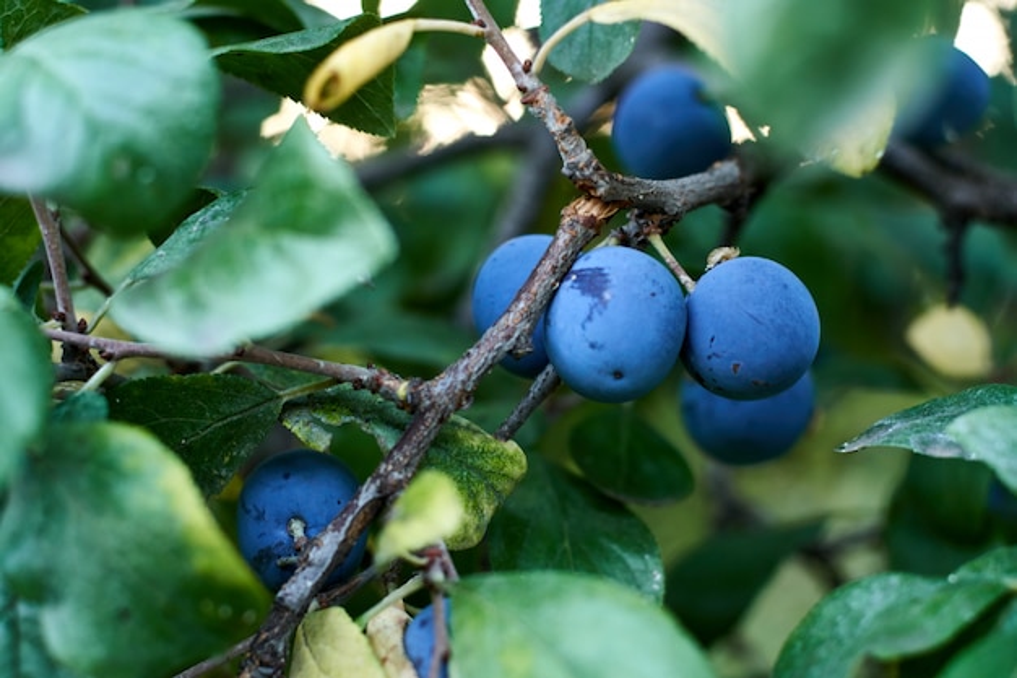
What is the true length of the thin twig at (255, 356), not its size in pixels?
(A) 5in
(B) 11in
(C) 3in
C
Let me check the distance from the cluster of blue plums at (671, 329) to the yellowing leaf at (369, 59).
3in
